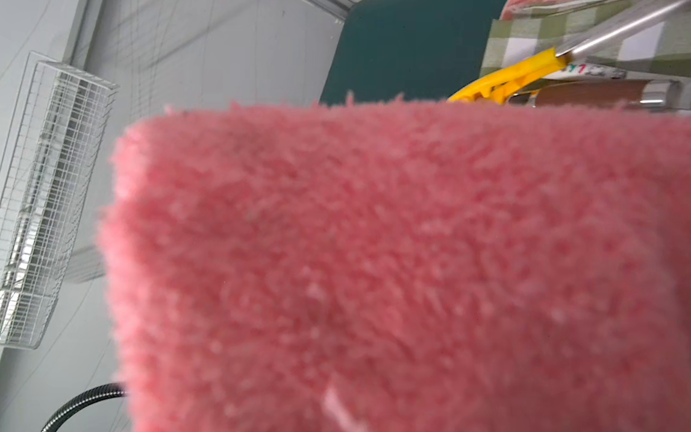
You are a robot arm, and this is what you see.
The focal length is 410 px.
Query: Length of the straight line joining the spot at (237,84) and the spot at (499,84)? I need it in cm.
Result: 53 centimeters
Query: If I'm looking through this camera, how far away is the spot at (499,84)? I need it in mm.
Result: 347 millimeters
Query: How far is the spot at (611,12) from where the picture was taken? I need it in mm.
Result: 315 millimeters
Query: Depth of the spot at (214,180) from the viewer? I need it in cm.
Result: 5 centimeters
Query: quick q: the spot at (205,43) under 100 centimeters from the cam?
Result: yes
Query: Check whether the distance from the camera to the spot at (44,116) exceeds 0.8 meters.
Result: no
